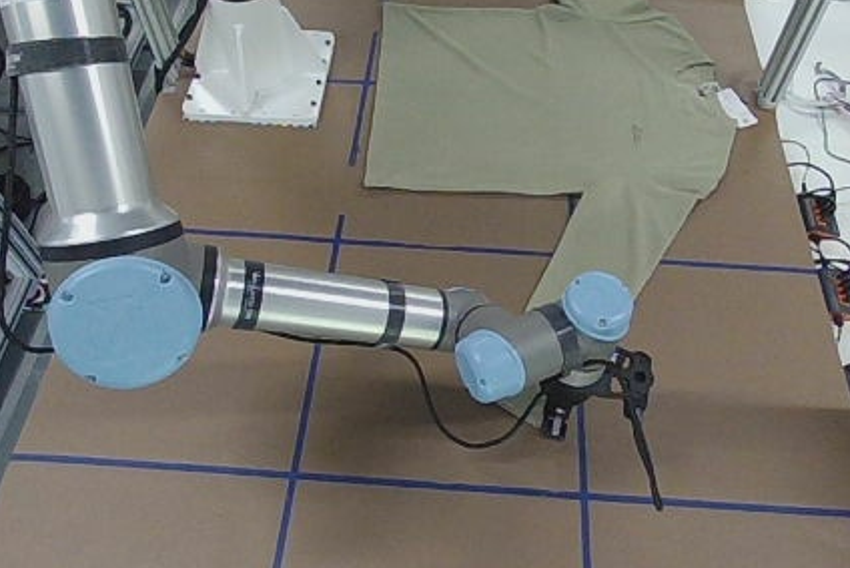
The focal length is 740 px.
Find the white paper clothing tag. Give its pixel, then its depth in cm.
(732, 103), 144.5 cm
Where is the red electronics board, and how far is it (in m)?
(816, 209), 1.378 m
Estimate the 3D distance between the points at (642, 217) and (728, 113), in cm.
33.1
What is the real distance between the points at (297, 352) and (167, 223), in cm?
53.6
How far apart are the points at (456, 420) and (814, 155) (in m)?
0.966
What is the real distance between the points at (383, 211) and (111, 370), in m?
0.730
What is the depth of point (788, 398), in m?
1.089
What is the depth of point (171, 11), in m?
1.372
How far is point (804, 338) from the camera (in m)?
1.148
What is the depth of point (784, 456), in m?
1.037
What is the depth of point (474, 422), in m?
1.061
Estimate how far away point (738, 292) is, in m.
1.194
